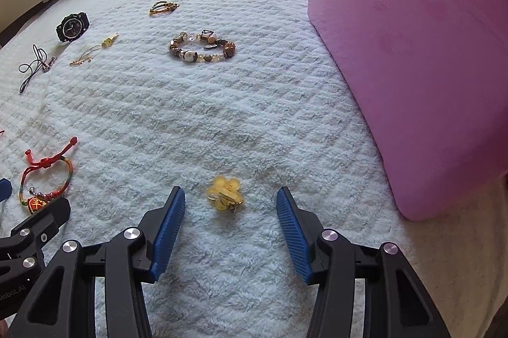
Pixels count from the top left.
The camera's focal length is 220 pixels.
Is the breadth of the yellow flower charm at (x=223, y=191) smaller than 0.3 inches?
no
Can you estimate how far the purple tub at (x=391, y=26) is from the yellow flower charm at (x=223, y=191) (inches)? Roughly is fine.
~6 inches
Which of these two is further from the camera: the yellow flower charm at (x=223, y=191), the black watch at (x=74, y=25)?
the black watch
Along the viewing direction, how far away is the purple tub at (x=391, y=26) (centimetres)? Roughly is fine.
~9 centimetres
